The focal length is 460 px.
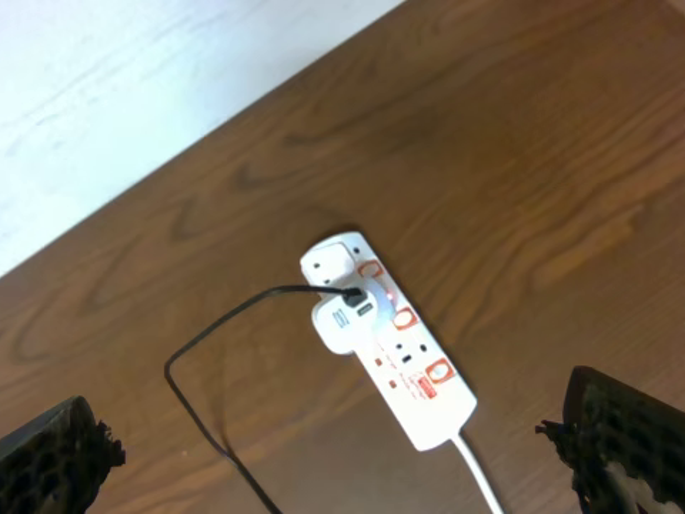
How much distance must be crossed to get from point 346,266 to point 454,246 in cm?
11.0

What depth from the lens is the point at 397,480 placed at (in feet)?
1.339

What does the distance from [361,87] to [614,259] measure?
314mm

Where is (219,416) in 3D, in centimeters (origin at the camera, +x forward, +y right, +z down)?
(45.4, -12.3, 15.9)

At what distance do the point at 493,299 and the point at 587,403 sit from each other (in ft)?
1.202

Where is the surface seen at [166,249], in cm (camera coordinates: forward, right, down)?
(52.1, -20.3, -0.9)

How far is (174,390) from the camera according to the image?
0.469 metres

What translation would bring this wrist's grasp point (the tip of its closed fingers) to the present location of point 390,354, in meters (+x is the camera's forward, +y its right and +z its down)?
(0.321, 0.048, 0.053)

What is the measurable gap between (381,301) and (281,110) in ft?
0.916

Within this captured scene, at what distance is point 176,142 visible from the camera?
53.6cm

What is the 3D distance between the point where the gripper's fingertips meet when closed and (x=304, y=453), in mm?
366

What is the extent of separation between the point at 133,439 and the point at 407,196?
37.8 centimetres

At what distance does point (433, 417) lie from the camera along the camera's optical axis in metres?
0.395

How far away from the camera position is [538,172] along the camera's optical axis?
467mm

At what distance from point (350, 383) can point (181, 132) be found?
341mm

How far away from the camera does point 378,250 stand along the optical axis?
18.64 inches

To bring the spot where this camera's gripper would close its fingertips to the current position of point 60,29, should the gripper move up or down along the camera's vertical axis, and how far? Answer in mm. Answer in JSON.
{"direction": "up", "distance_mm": 221}

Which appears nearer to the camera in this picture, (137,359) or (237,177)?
(137,359)

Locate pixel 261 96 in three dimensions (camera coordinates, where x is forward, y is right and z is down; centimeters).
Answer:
(55.6, -9.8, -19.5)

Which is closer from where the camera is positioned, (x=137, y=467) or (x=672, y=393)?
(x=672, y=393)

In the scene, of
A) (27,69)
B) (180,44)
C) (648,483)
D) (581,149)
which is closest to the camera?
(648,483)

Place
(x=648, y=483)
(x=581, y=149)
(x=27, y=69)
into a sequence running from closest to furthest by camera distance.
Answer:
(x=648, y=483) → (x=27, y=69) → (x=581, y=149)

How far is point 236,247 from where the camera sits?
1.656 feet

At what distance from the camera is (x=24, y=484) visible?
6.6 cm

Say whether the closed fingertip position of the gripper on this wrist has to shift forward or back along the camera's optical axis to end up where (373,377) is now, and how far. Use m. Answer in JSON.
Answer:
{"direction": "forward", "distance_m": 0.320}

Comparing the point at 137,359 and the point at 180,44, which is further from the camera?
the point at 137,359

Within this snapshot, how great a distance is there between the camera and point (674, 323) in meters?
0.406
